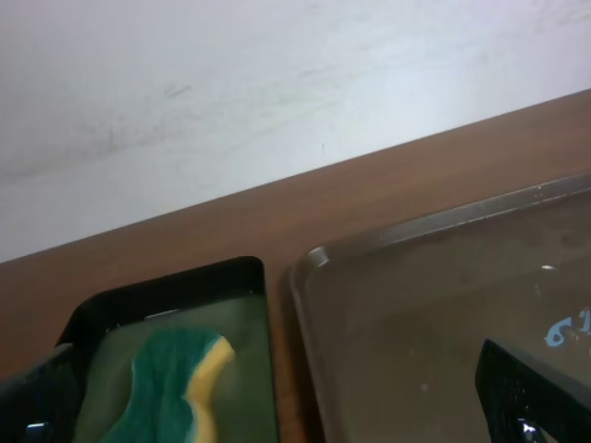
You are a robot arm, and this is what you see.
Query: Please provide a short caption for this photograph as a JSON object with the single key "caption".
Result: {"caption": "Two trays on a brown surface beside a pale wall, with a green and yellow item in the left one"}
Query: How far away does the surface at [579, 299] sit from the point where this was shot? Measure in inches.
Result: 11.9 inches
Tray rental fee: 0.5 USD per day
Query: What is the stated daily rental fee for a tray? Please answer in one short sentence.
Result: The stated rental fee is 0.5 USD per day.
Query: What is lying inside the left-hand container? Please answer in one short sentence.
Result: A green and yellow item is lying inside the left-hand container.
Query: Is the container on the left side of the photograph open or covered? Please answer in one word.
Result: Open
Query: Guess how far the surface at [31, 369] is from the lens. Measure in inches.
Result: 2.9 inches
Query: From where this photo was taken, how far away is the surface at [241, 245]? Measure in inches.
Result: 19.1 inches
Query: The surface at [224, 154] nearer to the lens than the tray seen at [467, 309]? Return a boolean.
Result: false
